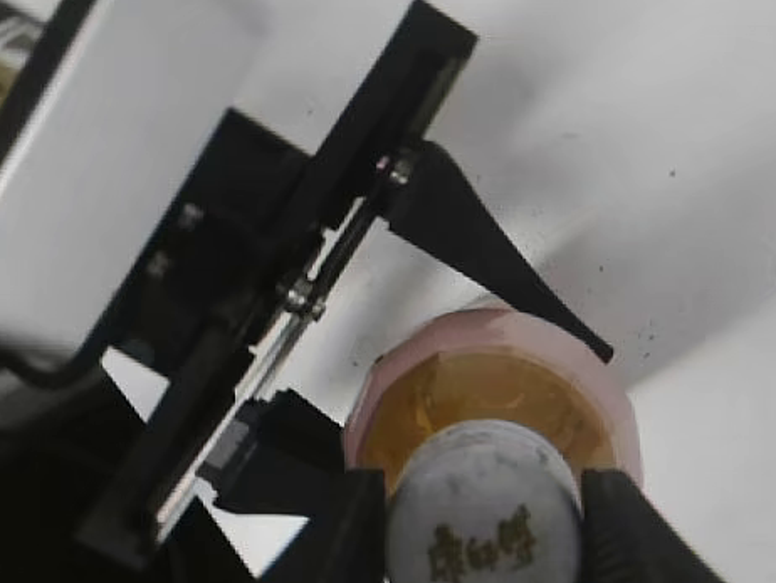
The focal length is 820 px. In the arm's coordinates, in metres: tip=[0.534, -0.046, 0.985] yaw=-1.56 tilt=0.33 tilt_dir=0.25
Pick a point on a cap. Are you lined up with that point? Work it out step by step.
Cap: pixel (481, 548)
Going straight down, the gripper lands at: (486, 534)
Offset right in the picture ≈ 0.000 m
Offset up in the picture ≈ 0.002 m
Picture right, in the arm's axes = (cos(yaw), sin(yaw)) = (cos(-1.56), sin(-1.56)) = (0.011, -1.000)
Picture up, in the arm's axes = (-sin(yaw), cos(yaw)) = (1.000, 0.011)
Move = offset right × picture right + offset up × picture up = 0.000 × (0.011, -1.000) + 0.002 × (1.000, 0.011) = (0.002, 0.000) m
Target = tip + move = (0.534, -0.046) + (0.002, 0.000) = (0.536, -0.046) m
Length of the move = √(0.002² + 0.000²) = 0.002 m
Lined up (within 0.02 m)? 0.002 < 0.02, so yes
